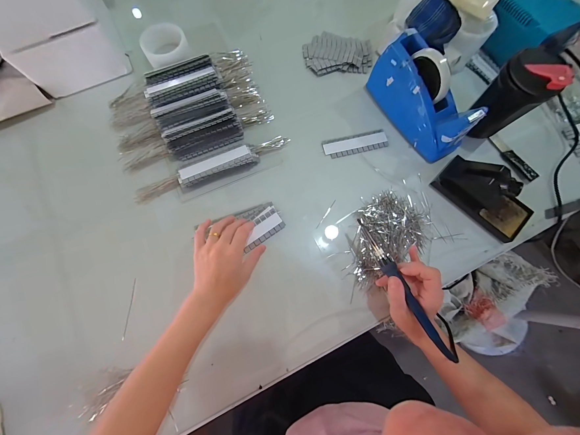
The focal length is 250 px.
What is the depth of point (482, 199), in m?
0.39
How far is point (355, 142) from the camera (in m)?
0.48
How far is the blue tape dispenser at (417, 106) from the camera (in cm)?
44.2
